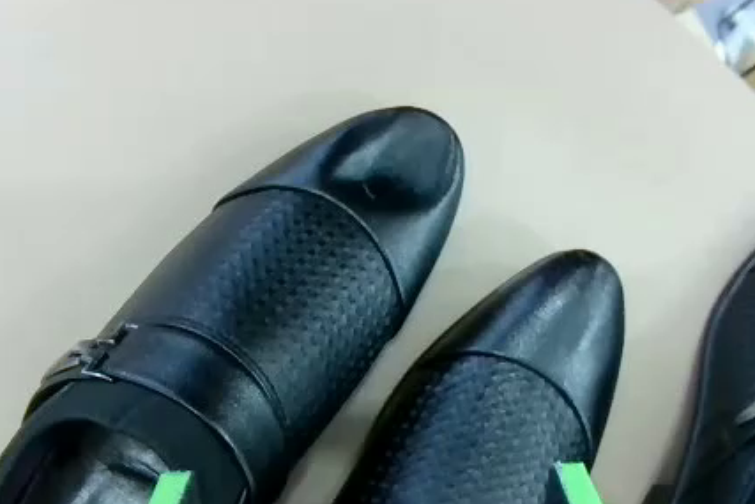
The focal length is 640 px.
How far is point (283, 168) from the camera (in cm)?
23.7
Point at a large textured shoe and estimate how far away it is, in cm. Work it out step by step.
Location: (260, 322)
Opposite edges: (110, 321), (297, 455)
Span in the image = √((297 − 110)² + (455 − 321)²) = 230 px
Physical span ≈ 7.3 cm
Distance = focal length × physical span / span in the image = 640 × 7.3 / 230 = 20.3 cm
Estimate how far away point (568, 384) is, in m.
0.23
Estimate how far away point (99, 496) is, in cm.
16.4
